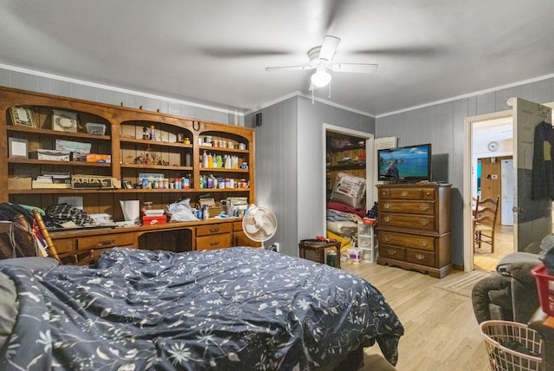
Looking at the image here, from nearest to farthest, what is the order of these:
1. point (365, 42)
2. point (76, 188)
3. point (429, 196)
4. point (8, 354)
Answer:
point (8, 354), point (365, 42), point (76, 188), point (429, 196)

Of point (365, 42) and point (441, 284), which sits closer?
point (365, 42)

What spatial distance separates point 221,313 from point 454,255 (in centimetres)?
368

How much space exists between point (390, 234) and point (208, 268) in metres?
2.84

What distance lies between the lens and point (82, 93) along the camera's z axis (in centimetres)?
293

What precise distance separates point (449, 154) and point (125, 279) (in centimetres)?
411

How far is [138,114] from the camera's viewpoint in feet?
10.1

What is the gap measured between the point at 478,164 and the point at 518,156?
6.35 m

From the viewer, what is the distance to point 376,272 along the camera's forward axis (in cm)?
343

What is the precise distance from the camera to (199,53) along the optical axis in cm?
232

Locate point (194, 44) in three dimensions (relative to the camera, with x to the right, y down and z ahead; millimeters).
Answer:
(-708, -1205, 2182)

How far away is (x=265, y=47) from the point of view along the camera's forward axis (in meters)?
2.22

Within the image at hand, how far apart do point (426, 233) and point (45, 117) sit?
15.3 ft

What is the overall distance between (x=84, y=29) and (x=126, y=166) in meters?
1.47

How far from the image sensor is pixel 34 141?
2678 millimetres

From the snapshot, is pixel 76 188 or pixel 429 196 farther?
pixel 429 196

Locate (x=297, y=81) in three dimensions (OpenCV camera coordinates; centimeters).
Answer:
(24, -120, 296)

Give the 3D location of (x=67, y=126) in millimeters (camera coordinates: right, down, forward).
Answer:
(-2260, -641, 2754)

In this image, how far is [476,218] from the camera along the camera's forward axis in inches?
179

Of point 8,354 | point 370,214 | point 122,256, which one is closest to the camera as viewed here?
point 8,354

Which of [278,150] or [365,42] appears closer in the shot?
[365,42]

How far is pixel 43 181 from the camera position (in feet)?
8.48

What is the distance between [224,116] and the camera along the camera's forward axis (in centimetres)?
405
